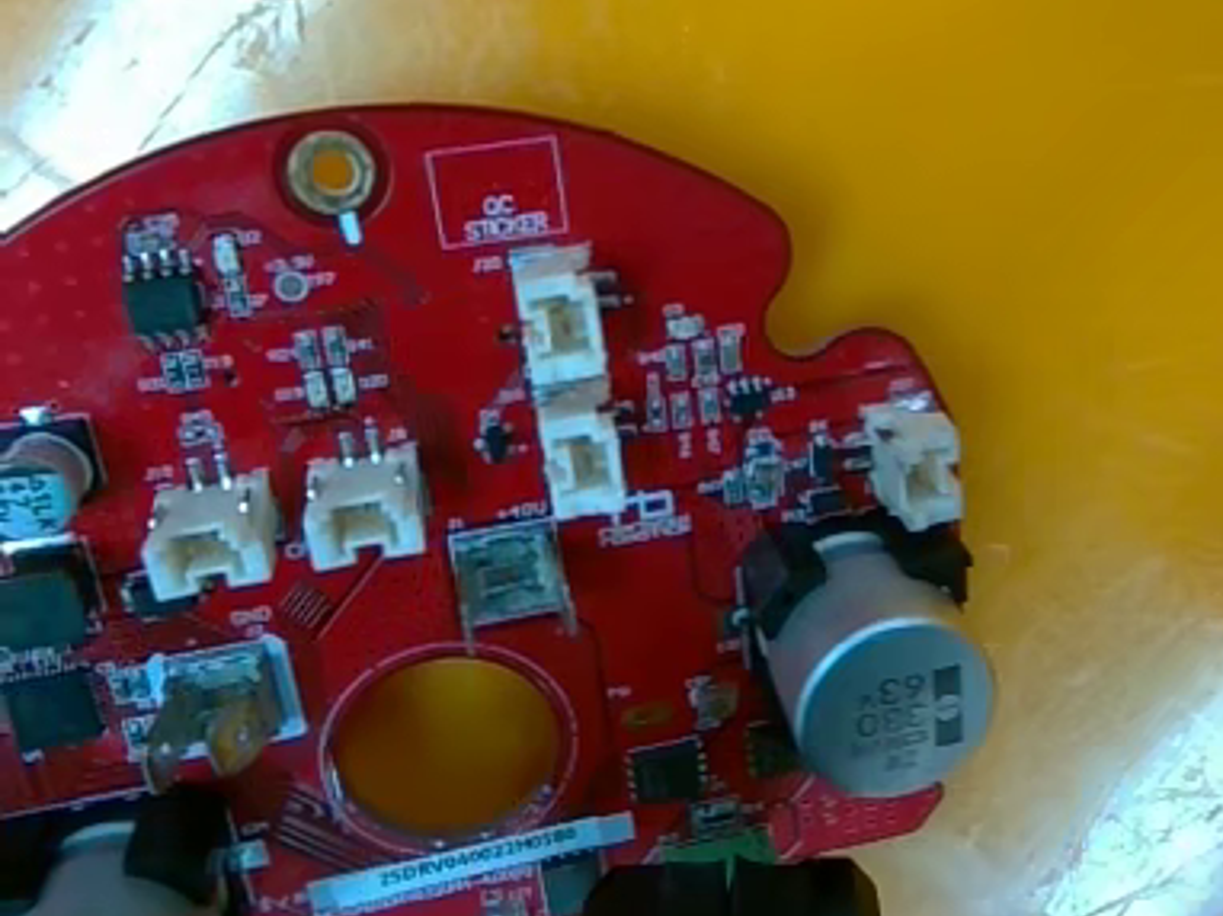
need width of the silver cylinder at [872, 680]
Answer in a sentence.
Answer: The silver cylinder at [872, 680] is approximately 17 mm in width.
